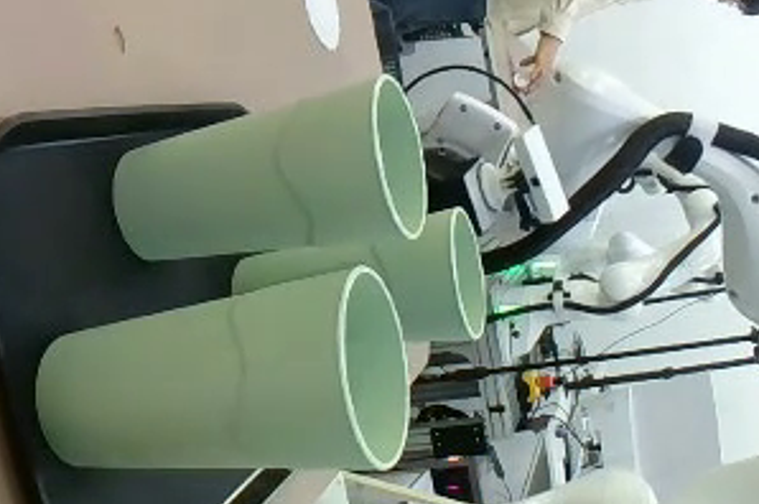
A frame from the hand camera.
How much does the cup located at (324, 171) measure along its longest side? Roughly is fine.
Answer:
Roughly 164 millimeters.
Edge to edge, how wide is the cup located at (324, 171)? Roughly is fine.
Answer:
About 67 millimeters across.
